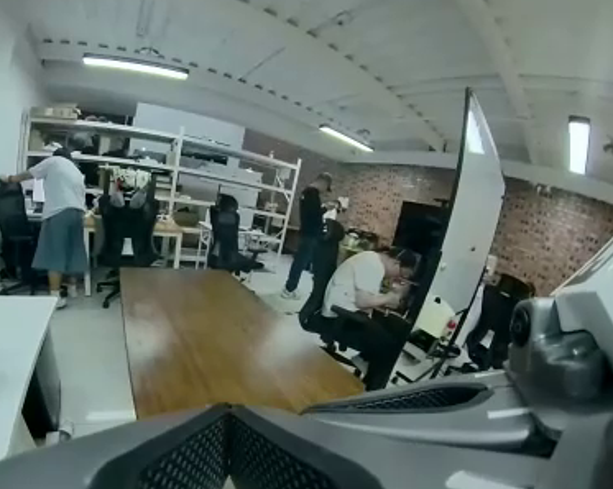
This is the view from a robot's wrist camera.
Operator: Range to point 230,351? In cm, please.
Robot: That's 62.3 cm.
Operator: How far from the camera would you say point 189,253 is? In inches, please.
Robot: Depth: 120.5 in.
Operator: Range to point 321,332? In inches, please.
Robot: 63.9 in, roughly.
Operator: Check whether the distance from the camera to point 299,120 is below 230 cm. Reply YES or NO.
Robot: NO
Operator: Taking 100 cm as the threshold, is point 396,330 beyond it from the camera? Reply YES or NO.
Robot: YES
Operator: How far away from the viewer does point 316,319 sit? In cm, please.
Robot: It's roughly 165.2 cm from the lens.
